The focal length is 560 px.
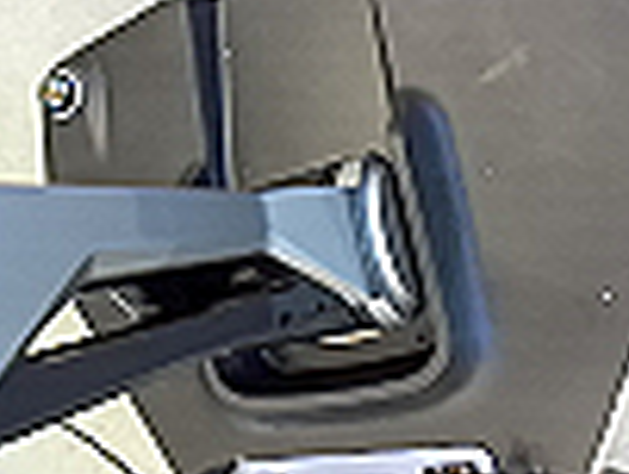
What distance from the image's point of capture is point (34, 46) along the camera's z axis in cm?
102.2

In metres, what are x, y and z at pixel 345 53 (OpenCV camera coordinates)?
(0.029, -0.168, 0.509)

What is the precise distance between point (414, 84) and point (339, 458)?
0.296m

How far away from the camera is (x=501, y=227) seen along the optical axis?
38.9 centimetres

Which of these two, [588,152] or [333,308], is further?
[588,152]

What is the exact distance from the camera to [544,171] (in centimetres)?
37.9

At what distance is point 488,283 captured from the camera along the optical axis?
389 millimetres

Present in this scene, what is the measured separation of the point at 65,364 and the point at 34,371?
0.012 meters

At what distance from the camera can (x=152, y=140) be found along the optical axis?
1.872 feet

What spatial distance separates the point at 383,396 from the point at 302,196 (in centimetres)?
16.3

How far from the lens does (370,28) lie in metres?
0.497

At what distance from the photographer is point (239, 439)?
497mm

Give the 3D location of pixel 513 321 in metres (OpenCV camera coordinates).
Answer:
(0.136, 0.058, 0.380)

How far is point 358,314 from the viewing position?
348 millimetres

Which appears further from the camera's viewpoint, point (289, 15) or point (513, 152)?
point (289, 15)

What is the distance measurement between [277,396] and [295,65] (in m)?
0.305

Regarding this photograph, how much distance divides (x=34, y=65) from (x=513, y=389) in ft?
3.272

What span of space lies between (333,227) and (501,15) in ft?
0.704

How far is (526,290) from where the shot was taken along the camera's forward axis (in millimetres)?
378

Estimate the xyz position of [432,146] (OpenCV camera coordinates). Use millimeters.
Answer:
(86, -66, 403)

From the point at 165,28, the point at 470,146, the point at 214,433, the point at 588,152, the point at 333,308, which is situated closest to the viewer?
the point at 333,308

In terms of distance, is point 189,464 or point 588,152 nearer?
point 588,152

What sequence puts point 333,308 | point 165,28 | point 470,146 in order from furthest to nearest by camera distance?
point 165,28 > point 470,146 > point 333,308
